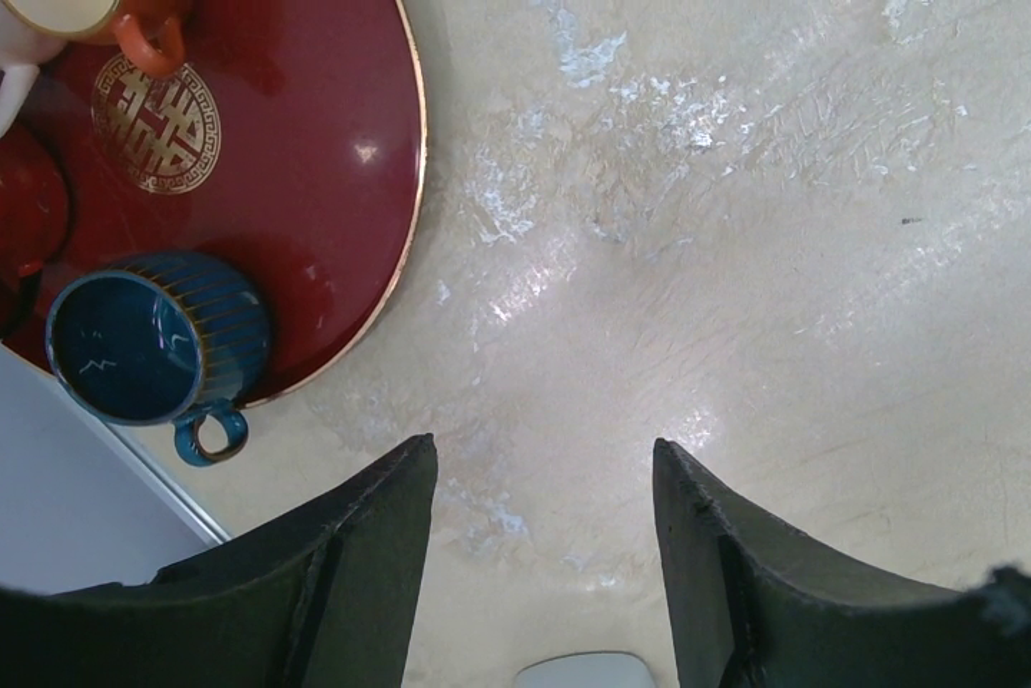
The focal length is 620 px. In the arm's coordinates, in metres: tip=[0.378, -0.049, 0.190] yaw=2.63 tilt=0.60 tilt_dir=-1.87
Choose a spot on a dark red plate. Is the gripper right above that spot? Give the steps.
Dark red plate: at (244, 161)
Going straight down, the gripper lands at: (607, 309)
Gap right in the image: about -0.185 m
Gap up in the image: about 0.073 m
Image right, in the arm's axes = (cos(yaw), sin(yaw)) = (cos(2.63), sin(2.63)) = (-0.872, 0.490)
Image up, in the arm's axes = (-sin(yaw), cos(yaw)) = (-0.490, -0.872)
Move = gap right * image right + gap up * image up = -0.185 * (-0.872, 0.490) + 0.073 * (-0.490, -0.872) = (0.126, -0.154) m
New position = tip + move = (0.378, -0.049) + (0.126, -0.154) = (0.504, -0.203) m
Distance to move = sqrt(0.126^2 + (-0.154)^2) = 0.199 m
Lined up (within 0.02 m)? 0.199 >= 0.02, so no
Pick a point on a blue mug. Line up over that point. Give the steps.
Blue mug: at (155, 328)
Going straight down, the gripper lands at: (607, 309)
Gap right in the image: about -0.240 m
Gap up in the image: about -0.013 m
Image right, in the arm's axes = (cos(yaw), sin(yaw)) = (cos(2.63), sin(2.63)) = (-0.872, 0.490)
Image up, in the arm's axes = (-sin(yaw), cos(yaw)) = (-0.490, -0.872)
Move = gap right * image right + gap up * image up = -0.240 * (-0.872, 0.490) + (-0.013) * (-0.490, -0.872) = (0.216, -0.106) m
New position = tip + move = (0.378, -0.049) + (0.216, -0.106) = (0.594, -0.155) m
Distance to move = sqrt(0.216^2 + (-0.106)^2) = 0.241 m
Lined up to begin with (within 0.02 m)? 0.241 >= 0.02, so no
